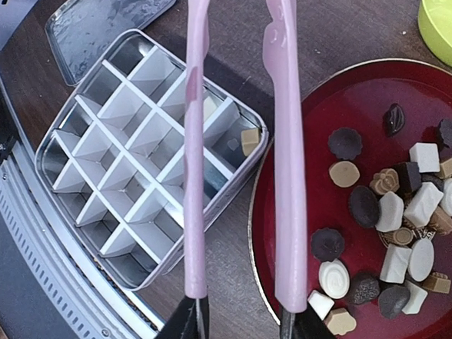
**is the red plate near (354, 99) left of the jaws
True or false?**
false

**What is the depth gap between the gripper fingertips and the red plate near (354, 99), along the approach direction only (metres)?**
0.171 m

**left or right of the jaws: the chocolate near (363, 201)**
right

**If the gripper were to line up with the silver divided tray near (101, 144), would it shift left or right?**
left

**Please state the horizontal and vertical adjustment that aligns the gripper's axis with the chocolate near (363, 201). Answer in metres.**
right 0.101 m, then down 0.029 m

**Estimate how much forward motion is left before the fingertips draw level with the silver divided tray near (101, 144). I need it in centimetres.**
16.4 cm

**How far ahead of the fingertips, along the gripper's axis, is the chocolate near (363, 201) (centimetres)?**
10.5 cm

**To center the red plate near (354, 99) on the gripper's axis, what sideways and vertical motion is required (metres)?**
right 0.108 m, then up 0.044 m

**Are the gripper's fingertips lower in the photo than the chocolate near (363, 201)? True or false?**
true

